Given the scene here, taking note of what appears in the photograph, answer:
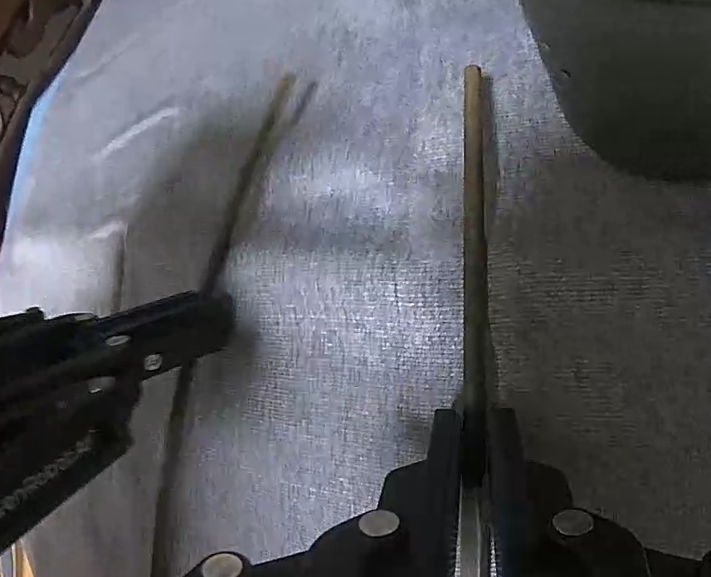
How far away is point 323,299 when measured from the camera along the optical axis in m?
0.164

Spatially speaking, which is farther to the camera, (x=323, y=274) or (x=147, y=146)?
(x=147, y=146)

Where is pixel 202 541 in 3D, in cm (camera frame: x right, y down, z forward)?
(-6.2, 9.2, 16.8)

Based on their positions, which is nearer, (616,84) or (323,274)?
(616,84)

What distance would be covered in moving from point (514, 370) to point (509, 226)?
41 mm

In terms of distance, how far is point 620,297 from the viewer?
0.380ft

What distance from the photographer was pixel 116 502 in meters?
0.202

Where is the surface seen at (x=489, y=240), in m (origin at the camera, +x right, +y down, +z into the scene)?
(0.037, -0.013, 0.139)

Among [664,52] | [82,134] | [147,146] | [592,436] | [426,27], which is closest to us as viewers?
[664,52]

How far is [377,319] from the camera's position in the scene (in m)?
0.152

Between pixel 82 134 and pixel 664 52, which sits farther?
pixel 82 134

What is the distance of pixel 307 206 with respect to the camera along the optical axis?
0.180 metres

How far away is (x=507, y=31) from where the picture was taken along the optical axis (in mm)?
158

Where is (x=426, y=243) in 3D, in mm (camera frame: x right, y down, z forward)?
(21, -13, 150)

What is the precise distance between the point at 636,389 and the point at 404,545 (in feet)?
0.231

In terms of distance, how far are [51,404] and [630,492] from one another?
140 millimetres

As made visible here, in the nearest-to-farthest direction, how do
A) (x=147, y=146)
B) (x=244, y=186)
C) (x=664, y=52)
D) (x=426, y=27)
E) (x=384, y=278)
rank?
(x=664, y=52), (x=384, y=278), (x=426, y=27), (x=244, y=186), (x=147, y=146)

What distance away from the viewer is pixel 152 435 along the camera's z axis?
0.196 metres

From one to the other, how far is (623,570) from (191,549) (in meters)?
0.163

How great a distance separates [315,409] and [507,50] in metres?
0.134

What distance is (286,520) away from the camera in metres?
0.151

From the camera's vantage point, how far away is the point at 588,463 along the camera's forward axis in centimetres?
10.9

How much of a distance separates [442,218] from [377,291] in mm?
29
